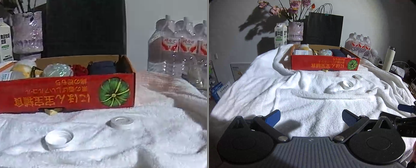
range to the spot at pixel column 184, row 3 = 68.8 cm
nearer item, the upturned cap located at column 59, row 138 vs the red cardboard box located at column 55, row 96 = The upturned cap
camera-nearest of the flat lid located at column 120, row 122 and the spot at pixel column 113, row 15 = The flat lid located at column 120, row 122
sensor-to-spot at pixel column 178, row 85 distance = 47.0 cm
